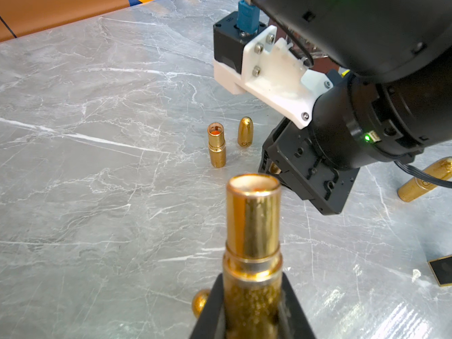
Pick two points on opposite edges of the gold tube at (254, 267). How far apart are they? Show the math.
True size ≈ 1.7 cm
Opposite edges: (223, 267), (281, 267)
Apparent size = 281 - 223 = 58 px
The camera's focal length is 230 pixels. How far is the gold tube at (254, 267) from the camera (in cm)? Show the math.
Distance = focal length * true size / apparent size = 230 * 1.7 / 58 = 6.7 cm
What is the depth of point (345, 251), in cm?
23.3
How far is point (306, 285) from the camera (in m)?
0.21
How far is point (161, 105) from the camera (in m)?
0.32
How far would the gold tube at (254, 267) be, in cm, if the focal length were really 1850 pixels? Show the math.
Distance = focal length * true size / apparent size = 1850 * 1.7 / 58 = 54.2 cm
